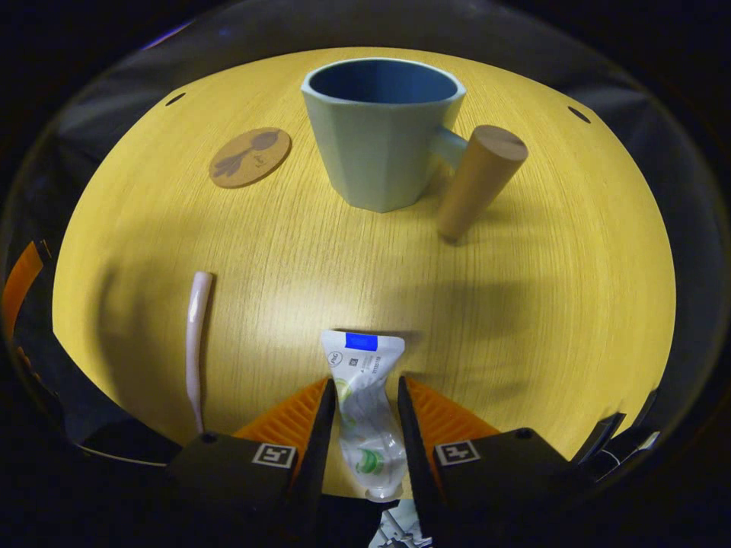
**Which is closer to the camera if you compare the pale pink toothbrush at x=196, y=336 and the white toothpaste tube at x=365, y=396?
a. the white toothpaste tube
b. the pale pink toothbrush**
a. the white toothpaste tube

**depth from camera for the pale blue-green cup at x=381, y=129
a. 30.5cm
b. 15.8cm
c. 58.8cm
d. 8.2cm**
d. 8.2cm

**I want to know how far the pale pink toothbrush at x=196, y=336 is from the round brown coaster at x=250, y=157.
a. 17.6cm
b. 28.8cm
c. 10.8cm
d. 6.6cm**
a. 17.6cm

